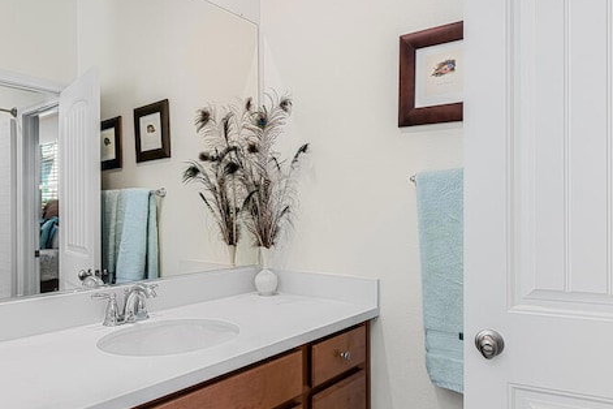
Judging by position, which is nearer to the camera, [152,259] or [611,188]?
[611,188]

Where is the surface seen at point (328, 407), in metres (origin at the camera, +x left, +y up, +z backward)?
(-0.07, -0.64, -1.46)

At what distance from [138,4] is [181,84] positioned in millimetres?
298

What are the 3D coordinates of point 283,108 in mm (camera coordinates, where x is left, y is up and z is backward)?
(98, 388, -1945)

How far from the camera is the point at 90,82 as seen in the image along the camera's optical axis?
1463 mm

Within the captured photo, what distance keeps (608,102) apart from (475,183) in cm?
31

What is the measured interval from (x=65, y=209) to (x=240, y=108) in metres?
0.85

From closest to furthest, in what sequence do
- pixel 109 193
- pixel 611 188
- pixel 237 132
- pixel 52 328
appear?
pixel 611 188 → pixel 52 328 → pixel 109 193 → pixel 237 132

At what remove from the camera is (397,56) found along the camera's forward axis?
5.58 feet

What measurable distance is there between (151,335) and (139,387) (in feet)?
1.76

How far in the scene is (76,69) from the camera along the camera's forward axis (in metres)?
1.42

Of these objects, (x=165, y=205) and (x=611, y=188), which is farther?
(x=165, y=205)

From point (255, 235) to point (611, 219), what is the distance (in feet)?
4.10

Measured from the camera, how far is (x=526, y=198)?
115 centimetres

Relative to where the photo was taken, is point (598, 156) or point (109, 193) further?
point (109, 193)

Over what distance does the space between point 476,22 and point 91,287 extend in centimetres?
131

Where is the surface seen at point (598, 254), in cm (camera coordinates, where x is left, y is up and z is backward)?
(-64, -11, -108)

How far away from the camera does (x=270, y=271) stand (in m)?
1.92

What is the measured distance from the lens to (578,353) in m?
1.08

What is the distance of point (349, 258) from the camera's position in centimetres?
179

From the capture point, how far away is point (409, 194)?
1650 mm

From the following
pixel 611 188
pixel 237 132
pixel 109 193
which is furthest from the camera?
pixel 237 132

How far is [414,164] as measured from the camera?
1.64 m
